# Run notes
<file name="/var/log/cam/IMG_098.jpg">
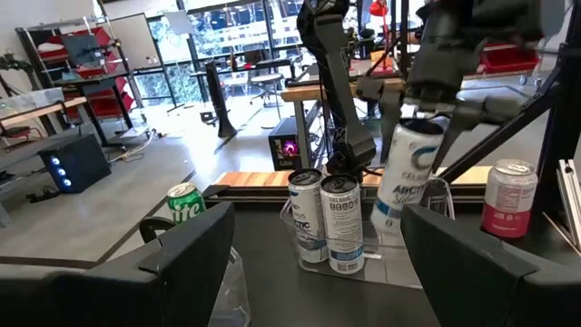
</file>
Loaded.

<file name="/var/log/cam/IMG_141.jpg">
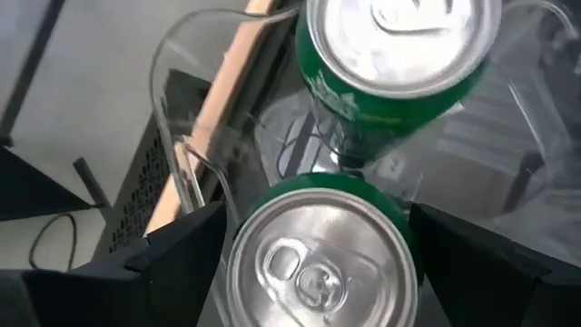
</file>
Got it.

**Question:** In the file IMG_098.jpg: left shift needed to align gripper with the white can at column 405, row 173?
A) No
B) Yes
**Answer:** A

